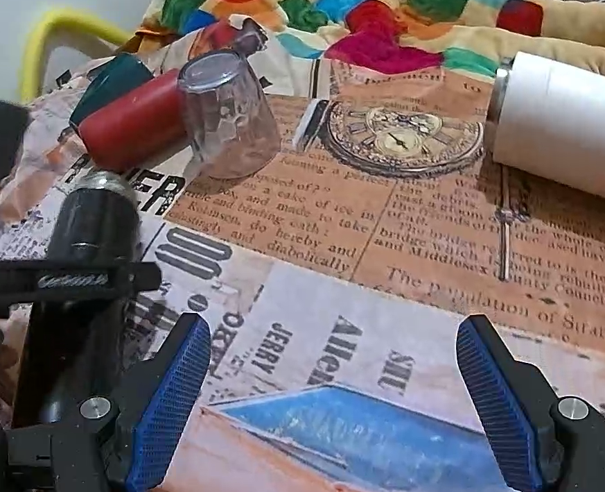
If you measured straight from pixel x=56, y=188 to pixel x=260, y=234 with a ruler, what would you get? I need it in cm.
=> 24.3
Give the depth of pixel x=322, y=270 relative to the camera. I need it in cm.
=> 27.2
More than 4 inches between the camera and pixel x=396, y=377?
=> Yes.
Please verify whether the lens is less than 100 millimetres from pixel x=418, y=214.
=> No.
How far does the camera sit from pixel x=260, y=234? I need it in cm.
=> 29.8
